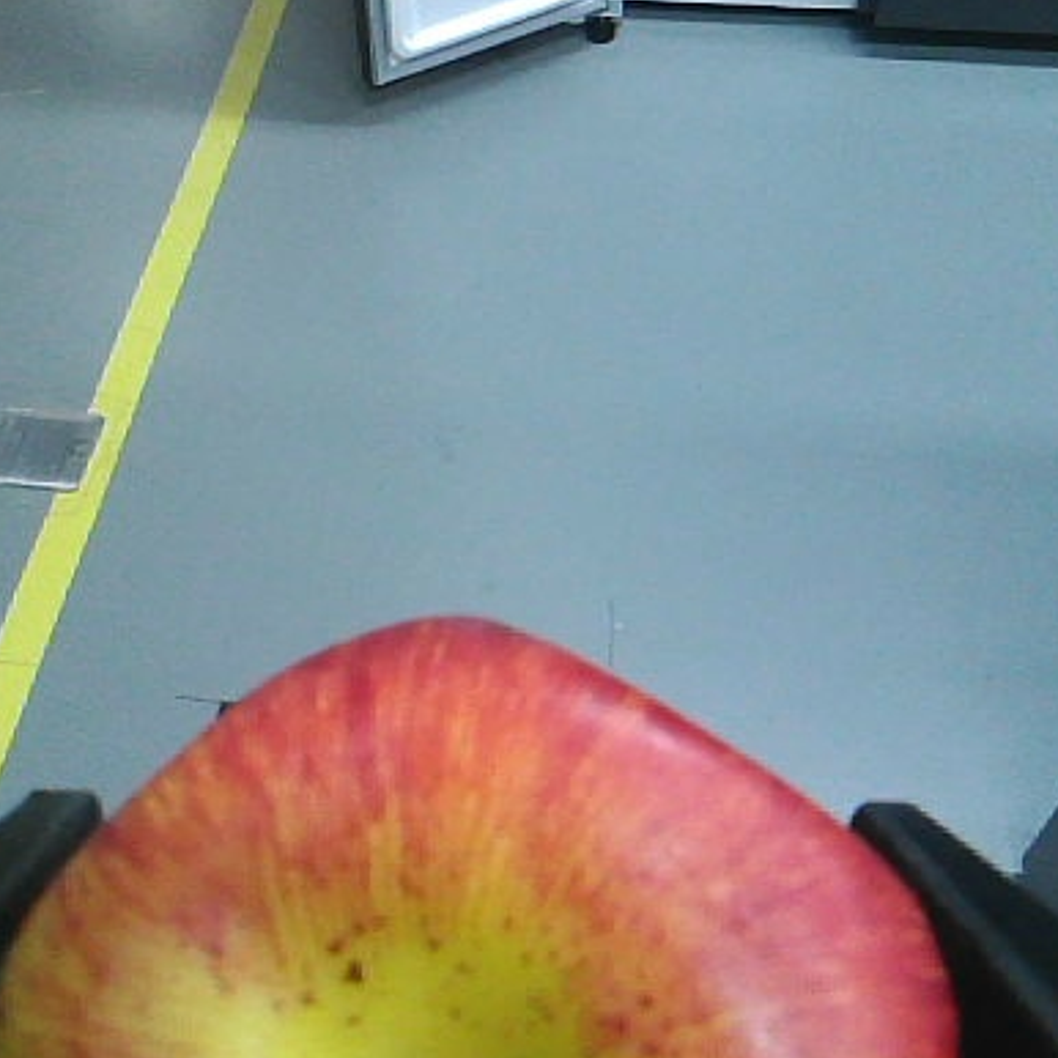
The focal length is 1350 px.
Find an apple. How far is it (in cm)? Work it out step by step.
Position in the image: (461, 957)
Endpoints: (17, 938), (930, 938)
Span in the image = 930 − 17 = 913 px
Physical span ≈ 6.5 cm
Depth = focal length × physical span / span in the image = 1350 × 6.5 / 913 = 9.6 cm
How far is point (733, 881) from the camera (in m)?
0.093
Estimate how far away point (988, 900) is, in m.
0.102
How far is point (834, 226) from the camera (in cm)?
178.7
